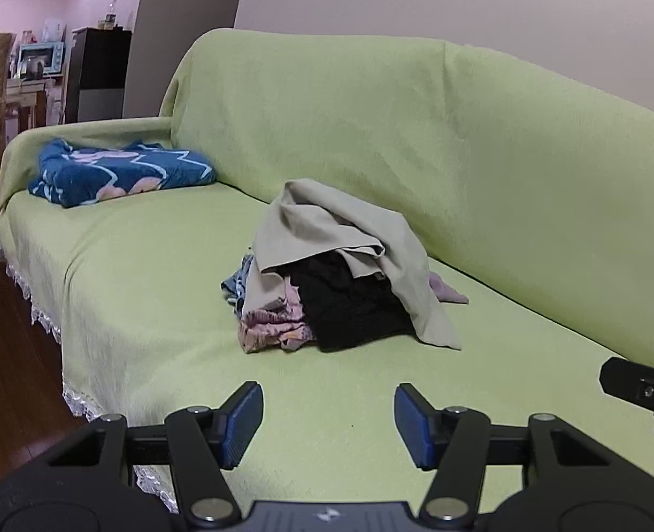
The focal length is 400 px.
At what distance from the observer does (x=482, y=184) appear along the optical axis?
32.49 inches

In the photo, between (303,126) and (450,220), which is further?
(303,126)

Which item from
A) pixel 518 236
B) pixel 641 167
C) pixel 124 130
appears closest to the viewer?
pixel 641 167

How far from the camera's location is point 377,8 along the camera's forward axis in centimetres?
131.4

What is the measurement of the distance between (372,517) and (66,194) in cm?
119.5

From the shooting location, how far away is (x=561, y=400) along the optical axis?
0.486m

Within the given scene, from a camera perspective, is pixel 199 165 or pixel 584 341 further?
pixel 199 165

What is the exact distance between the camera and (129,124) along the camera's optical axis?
1.348 metres

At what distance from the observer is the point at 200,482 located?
66 millimetres

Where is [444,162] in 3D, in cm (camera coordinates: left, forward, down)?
(-27.0, 88.4, -24.2)

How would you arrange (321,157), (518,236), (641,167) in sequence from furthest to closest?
(321,157)
(518,236)
(641,167)

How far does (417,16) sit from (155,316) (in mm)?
1297

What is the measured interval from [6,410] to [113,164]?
947 mm

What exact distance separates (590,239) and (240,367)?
0.686m

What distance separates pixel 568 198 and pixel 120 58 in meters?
3.618

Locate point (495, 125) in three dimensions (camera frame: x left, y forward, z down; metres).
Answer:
(-0.358, 0.775, -0.309)

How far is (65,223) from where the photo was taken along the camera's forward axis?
846mm

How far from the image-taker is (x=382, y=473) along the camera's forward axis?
33.8 centimetres

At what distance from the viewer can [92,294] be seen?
2.038 ft

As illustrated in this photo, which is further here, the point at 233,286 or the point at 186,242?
the point at 186,242

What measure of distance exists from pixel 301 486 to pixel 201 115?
54.73 inches

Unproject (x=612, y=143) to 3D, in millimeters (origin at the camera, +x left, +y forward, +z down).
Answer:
(-555, 616, -256)

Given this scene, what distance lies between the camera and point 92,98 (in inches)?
111.42
